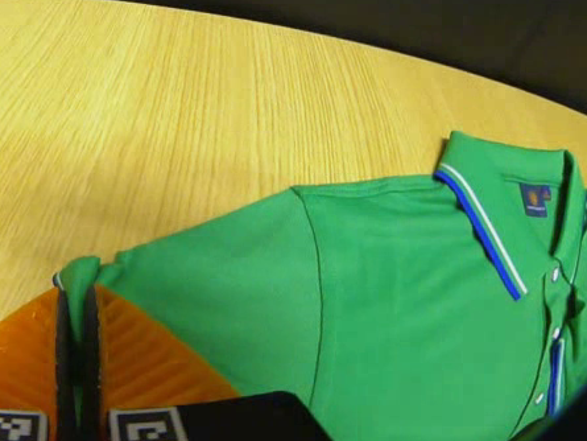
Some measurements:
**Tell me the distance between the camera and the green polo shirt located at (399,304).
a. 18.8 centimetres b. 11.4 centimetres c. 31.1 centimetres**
a.

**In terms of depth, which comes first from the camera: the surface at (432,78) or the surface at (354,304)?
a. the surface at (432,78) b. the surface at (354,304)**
b.

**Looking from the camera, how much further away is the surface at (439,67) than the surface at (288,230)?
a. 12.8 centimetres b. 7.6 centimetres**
a.

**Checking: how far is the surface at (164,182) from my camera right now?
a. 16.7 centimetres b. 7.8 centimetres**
a.

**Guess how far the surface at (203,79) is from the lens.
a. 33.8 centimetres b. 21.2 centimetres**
b.

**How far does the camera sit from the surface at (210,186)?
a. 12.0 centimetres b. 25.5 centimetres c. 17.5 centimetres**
c.

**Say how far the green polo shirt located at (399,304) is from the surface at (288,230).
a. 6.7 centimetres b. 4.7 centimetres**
a.

